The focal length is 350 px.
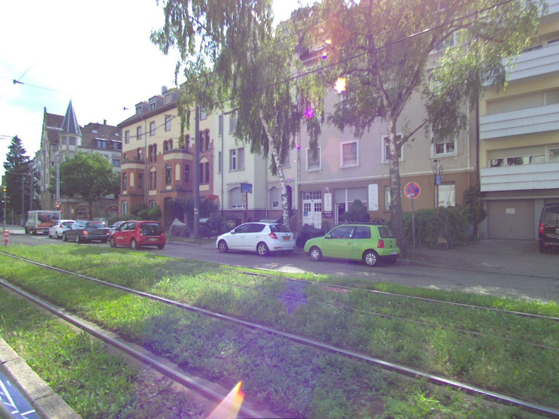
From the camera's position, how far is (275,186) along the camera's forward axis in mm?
30237

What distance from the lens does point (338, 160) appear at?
26205 mm

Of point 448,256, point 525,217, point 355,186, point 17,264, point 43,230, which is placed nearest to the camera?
point 17,264

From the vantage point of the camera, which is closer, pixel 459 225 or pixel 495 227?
pixel 459 225

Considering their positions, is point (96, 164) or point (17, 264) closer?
point (17, 264)

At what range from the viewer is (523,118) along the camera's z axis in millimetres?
17910

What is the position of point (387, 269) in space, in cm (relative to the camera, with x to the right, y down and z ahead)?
(350, 187, 1129)

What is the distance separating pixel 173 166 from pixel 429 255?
30240 mm

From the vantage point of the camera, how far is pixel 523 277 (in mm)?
9894

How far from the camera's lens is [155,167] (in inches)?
1725

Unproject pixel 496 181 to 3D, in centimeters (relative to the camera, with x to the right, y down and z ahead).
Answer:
(1149, -147, 1861)

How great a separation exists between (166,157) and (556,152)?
1350 inches

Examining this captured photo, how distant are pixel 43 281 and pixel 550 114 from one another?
21.8 m

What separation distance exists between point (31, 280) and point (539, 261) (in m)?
15.4

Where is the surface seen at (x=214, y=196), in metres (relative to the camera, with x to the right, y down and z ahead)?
(-6.74, -1.36, 35.86)

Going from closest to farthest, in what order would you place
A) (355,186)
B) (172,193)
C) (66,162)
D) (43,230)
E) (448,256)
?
(448,256), (355,186), (43,230), (172,193), (66,162)

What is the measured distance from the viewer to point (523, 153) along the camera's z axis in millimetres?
19256

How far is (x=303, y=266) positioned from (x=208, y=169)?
90.1 ft

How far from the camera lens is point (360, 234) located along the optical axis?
1266 cm

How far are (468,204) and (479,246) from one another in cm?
453

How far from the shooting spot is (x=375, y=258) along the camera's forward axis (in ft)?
38.4

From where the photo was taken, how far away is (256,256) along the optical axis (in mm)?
15264

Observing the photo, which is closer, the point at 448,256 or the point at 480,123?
the point at 448,256
